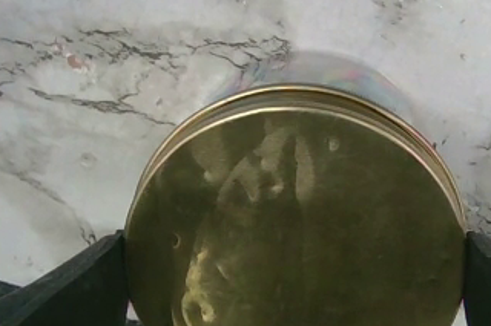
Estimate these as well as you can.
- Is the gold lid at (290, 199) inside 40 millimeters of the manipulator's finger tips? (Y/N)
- Y.
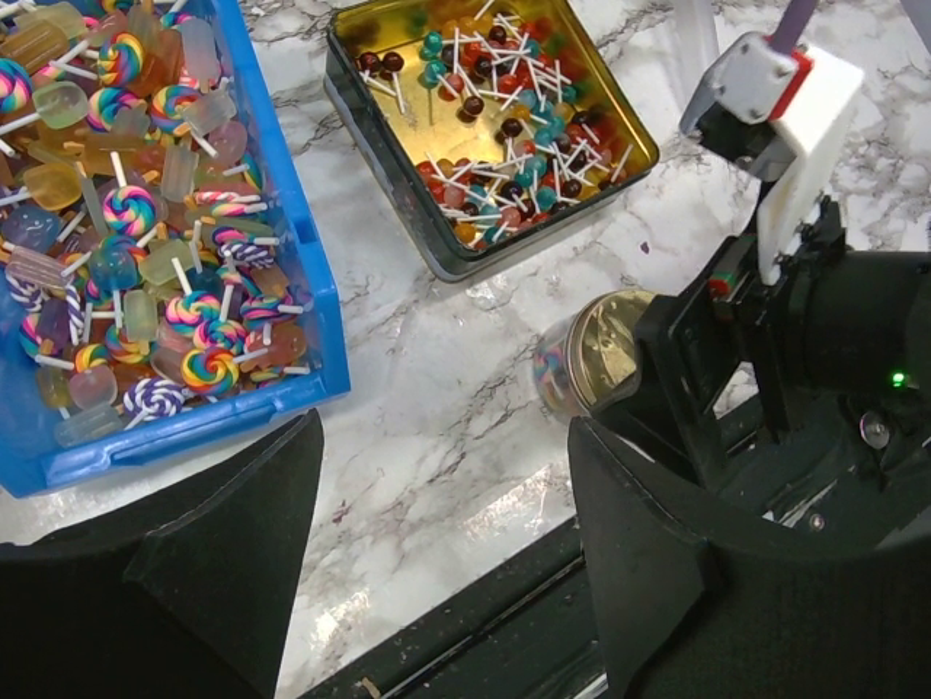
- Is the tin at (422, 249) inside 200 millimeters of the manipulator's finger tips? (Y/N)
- N.
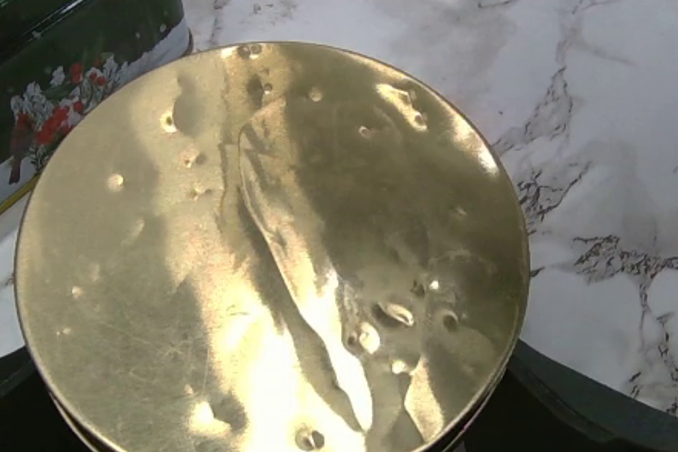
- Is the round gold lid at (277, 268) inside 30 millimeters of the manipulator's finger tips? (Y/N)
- N.
